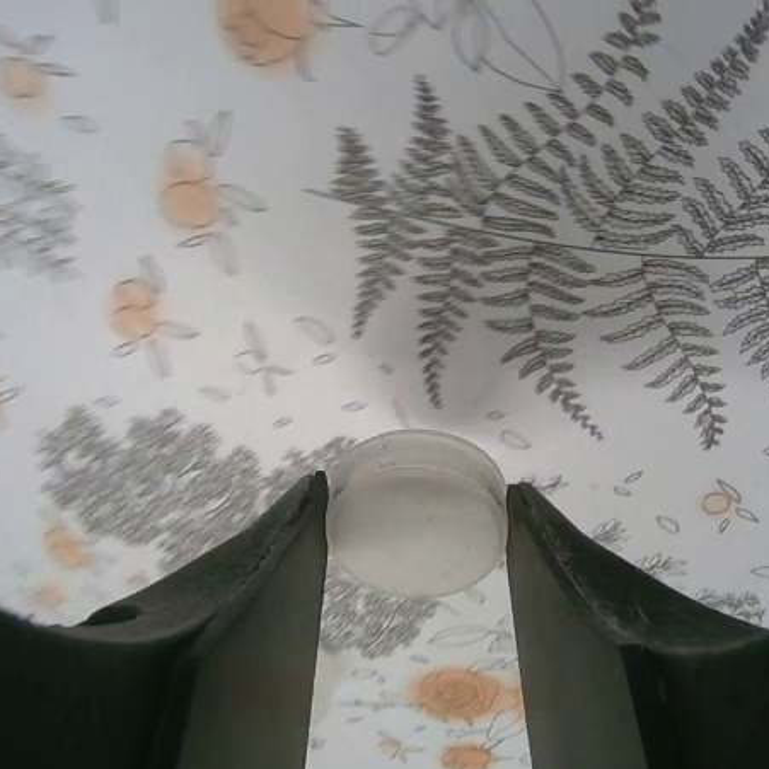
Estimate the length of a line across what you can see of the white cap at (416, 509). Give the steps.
Real size ≈ 3.8 cm
Edge pixels: (416, 430), (416, 597)
Apparent size = 597 - 430 = 167 px
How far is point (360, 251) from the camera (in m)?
0.158
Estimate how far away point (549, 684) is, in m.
0.099
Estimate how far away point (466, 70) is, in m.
0.136
